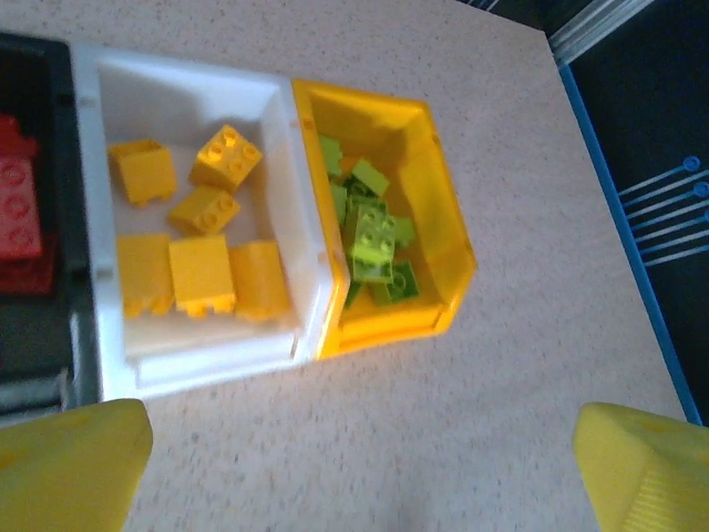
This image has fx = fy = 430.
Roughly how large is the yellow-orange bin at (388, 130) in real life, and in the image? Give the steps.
Physical size ≈ 18.2 cm
Opposite edges: (376, 94), (400, 339)
Apparent size = sqrt((400 - 376)^2 + (339 - 94)^2) = 246 px
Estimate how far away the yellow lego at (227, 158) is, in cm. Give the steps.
Physical size ≈ 4.1 cm
Opposite edges: (206, 184), (244, 138)
Apparent size = sqrt((244 - 206)^2 + (184 - 138)^2) = 60 px
Depth = focal length * physical size / apparent size = 430 * 4.1 / 60 = 29.4 cm
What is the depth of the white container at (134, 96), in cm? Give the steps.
Physical size ≈ 18.5 cm
Opposite edges: (193, 62), (221, 381)
Apparent size = sqrt((221 - 193)^2 + (381 - 62)^2) = 320 px
Depth = focal length * physical size / apparent size = 430 * 18.5 / 320 = 24.9 cm
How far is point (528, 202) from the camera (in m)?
0.51
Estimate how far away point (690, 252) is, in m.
0.57
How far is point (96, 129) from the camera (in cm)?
21.0
